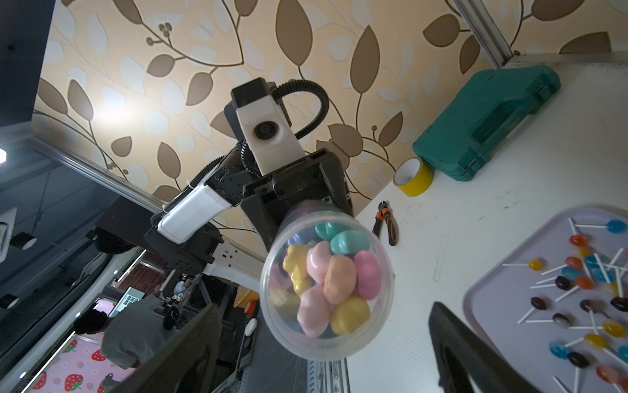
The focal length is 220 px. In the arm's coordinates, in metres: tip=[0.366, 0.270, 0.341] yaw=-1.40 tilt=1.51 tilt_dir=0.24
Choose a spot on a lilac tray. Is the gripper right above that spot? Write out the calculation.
Lilac tray: at (496, 302)
Spot straight below the gripper: (354, 335)
Offset right in the image: about 0.014 m
Offset up in the image: about 0.140 m
Image right, in the arm's axes = (cos(yaw), sin(yaw)) = (cos(-1.40), sin(-1.40)) = (0.170, -0.985)
Image up, in the arm's axes = (-sin(yaw), cos(yaw)) = (0.985, 0.170)
Move = offset right * image right + offset up * image up = 0.014 * (0.170, -0.985) + 0.140 * (0.985, 0.170) = (0.140, 0.010) m
New position = tip + move = (0.366, 0.270) + (0.140, 0.010) = (0.506, 0.280) m
Distance to move = sqrt(0.140^2 + 0.010^2) = 0.140 m
Lined up (within 0.02 m)? 0.140 >= 0.02, so no
